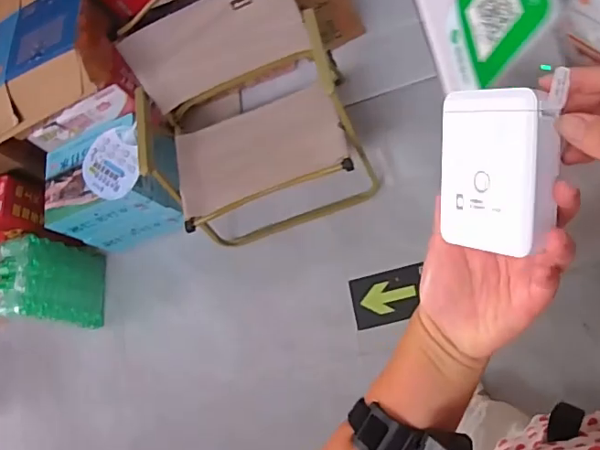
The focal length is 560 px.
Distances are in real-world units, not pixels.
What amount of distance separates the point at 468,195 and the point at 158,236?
1341 mm

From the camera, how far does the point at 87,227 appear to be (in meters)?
1.492

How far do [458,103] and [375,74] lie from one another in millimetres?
1186

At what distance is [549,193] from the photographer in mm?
291

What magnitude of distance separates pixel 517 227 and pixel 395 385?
0.497 feet

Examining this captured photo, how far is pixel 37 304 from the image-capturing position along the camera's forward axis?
1461 mm

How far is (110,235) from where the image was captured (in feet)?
5.107

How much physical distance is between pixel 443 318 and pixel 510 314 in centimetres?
4.7

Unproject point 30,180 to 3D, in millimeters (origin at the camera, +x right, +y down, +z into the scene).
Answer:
(-792, -140, 1504)

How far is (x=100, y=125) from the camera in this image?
140.4 centimetres

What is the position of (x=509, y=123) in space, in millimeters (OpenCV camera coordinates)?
(115, -59, 296)

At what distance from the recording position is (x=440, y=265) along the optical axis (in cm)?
36.6

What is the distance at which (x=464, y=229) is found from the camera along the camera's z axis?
1.106 feet

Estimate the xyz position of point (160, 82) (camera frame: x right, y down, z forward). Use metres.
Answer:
(-0.365, -0.362, 1.375)

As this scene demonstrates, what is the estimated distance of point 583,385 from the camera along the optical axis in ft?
3.501

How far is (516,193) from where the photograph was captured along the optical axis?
11.71 inches
